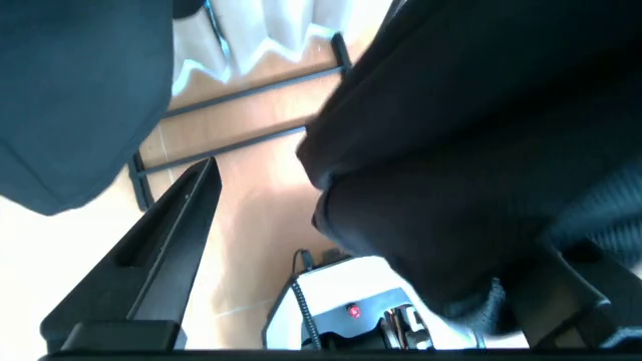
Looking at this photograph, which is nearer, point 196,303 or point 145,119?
point 145,119

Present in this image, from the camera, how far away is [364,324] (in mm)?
816

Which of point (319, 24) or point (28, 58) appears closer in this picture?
point (28, 58)

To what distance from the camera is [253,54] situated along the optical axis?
43.41 inches

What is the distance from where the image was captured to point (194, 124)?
3.577ft

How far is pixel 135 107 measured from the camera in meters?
0.388

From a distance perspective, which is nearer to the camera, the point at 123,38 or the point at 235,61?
the point at 123,38

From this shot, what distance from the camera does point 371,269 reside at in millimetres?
828

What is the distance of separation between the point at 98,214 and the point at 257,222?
502 mm

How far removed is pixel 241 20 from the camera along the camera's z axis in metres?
0.872

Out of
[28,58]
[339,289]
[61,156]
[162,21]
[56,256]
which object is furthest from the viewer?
[56,256]

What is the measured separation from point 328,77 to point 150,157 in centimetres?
65.0

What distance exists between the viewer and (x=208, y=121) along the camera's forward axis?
1095mm

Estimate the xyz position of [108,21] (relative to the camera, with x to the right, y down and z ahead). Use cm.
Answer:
(-20.5, -15.4, 32.0)

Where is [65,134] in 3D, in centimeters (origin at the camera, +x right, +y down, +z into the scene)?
(-24.2, -4.2, 31.2)

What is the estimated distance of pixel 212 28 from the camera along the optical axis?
0.841 meters

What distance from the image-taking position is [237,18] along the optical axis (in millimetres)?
848

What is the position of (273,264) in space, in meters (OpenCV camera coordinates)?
(-0.148, 0.279, 1.075)

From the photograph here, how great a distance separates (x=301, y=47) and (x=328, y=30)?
0.364ft

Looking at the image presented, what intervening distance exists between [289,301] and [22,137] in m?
0.639

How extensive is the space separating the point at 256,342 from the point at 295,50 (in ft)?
3.155

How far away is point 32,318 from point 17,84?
3.594 feet

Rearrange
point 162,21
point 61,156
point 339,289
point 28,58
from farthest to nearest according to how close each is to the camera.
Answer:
point 339,289, point 162,21, point 61,156, point 28,58
